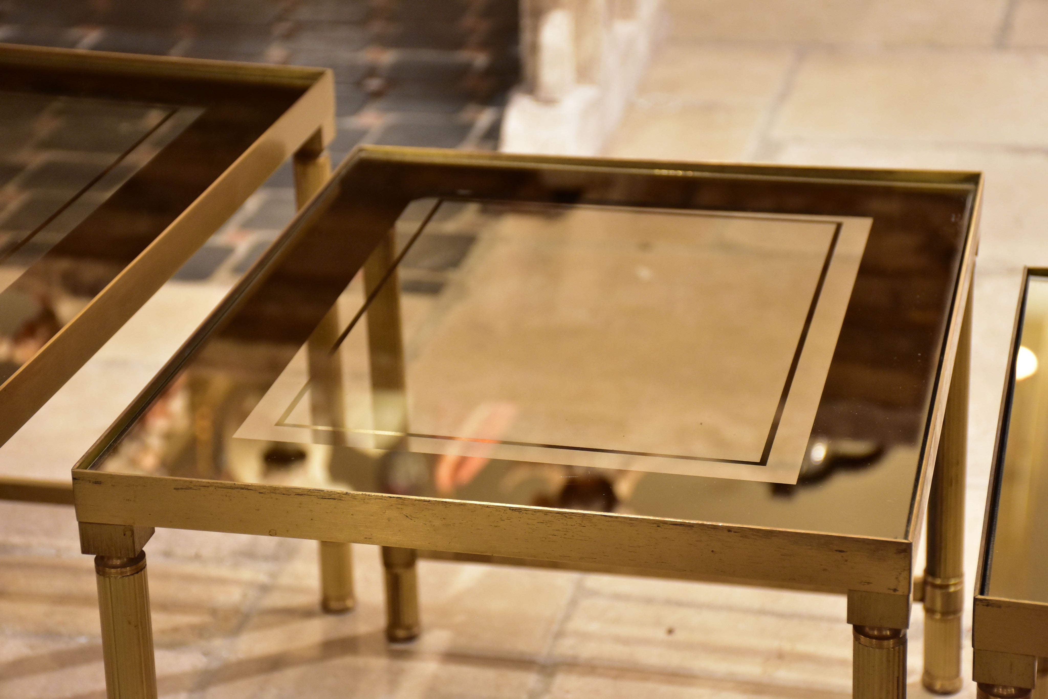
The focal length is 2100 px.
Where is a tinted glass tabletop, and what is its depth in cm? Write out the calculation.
Location: (580, 344)
Edges: (139, 400), (944, 331)
Size in the image = √((944 - 139)² + (400 - 331)²) = 808 px
Actual size ≈ 46.7 cm
Depth = focal length × actual size / size in the image = 2100 × 46.7 / 808 = 121.4 cm
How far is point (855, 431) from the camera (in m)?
1.10
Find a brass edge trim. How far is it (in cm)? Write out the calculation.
Location: (482, 520)
Edges: (73, 488), (903, 564)
Size in the image = √((903 - 73)² + (564 - 488)²) = 833 px
Actual size ≈ 42.5 cm
Depth = focal length × actual size / size in the image = 2100 × 42.5 / 833 = 107.1 cm
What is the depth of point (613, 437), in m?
1.13
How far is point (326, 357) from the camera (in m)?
1.19
